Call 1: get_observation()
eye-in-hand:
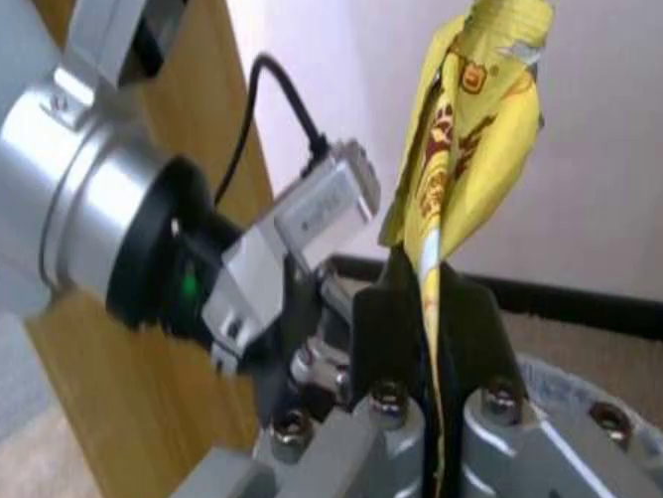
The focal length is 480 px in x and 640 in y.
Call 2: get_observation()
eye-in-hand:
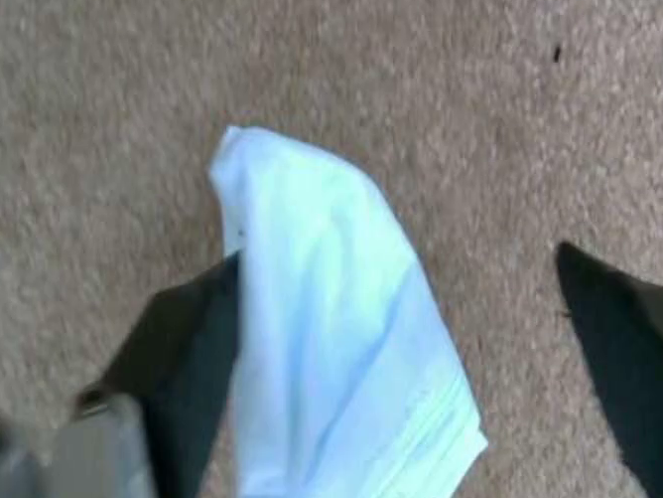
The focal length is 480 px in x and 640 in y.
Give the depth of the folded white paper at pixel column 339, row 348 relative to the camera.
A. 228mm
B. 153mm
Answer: B
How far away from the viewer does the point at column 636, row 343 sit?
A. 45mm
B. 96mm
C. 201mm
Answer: B
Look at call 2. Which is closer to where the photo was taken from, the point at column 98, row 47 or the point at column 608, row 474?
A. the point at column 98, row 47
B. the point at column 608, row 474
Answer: A
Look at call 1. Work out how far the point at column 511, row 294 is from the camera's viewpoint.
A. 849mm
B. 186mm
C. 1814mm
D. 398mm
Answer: A
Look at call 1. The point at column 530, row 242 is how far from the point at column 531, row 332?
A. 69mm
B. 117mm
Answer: B
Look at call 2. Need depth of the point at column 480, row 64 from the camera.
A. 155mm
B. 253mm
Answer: A
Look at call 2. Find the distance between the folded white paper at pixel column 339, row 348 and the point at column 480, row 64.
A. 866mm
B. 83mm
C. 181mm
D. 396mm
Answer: B
